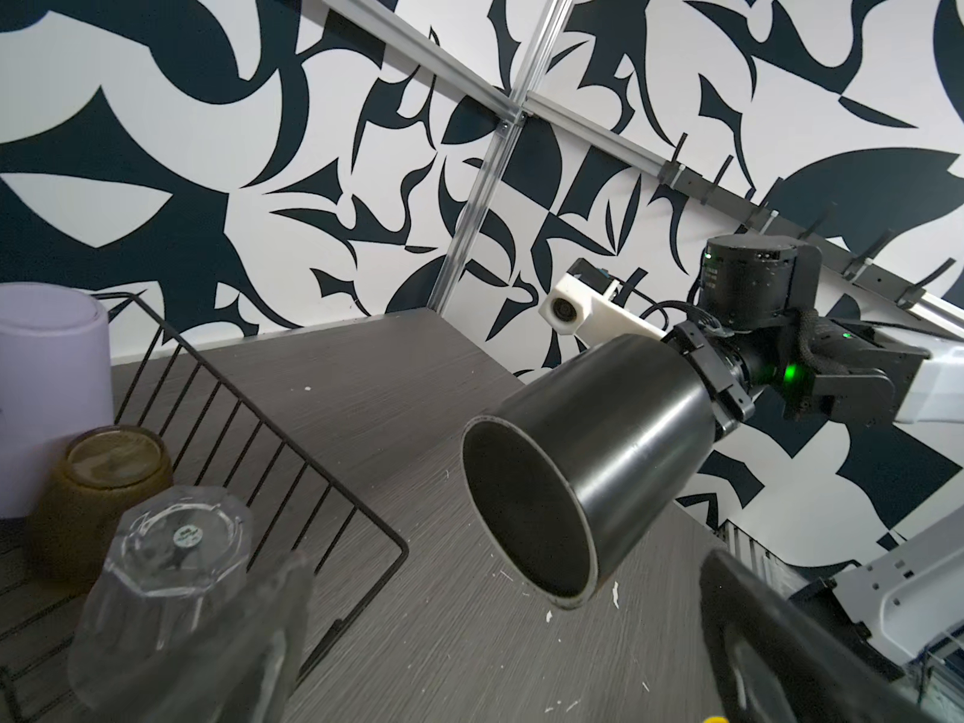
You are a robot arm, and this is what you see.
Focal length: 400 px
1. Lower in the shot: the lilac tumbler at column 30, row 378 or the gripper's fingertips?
the gripper's fingertips
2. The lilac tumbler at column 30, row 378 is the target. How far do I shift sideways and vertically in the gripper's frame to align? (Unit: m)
0.278 m to the left, then 0.035 m down
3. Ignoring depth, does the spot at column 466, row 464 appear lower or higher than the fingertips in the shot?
higher
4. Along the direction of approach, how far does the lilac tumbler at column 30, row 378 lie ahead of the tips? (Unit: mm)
144 mm
